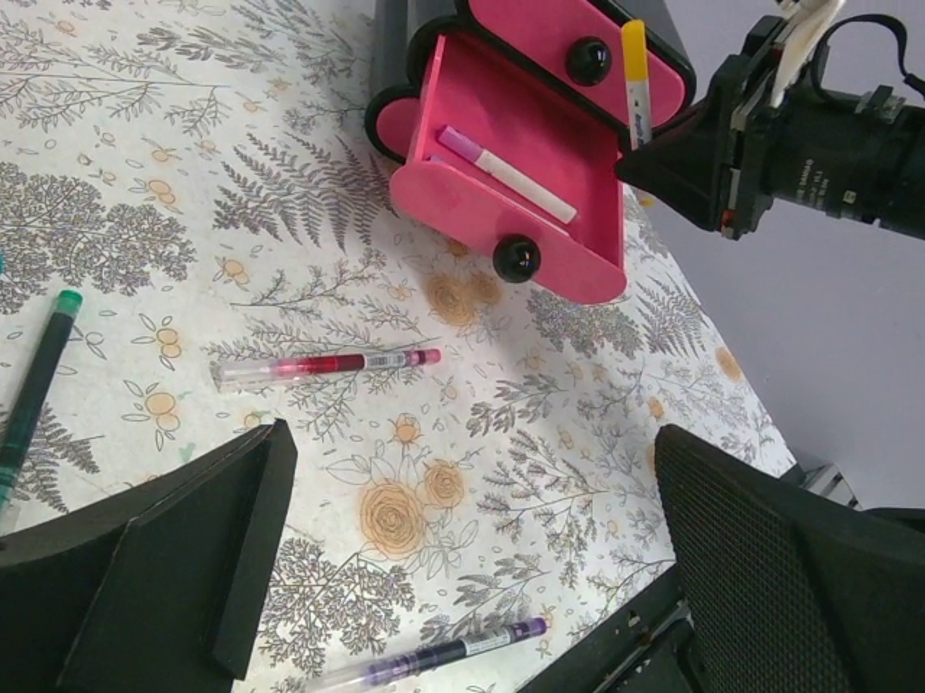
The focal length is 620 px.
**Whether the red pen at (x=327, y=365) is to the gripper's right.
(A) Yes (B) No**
B

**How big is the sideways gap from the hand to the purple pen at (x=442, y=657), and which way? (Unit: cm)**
1.6 centimetres to the left.

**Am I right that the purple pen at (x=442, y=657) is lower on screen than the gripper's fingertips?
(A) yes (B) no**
A

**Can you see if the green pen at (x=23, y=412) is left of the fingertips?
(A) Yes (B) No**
A

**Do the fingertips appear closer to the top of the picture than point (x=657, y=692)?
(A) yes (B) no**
A

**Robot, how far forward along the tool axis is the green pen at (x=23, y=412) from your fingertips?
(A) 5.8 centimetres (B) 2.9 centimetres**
A

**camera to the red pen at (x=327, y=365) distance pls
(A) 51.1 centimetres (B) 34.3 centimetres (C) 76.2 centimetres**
B

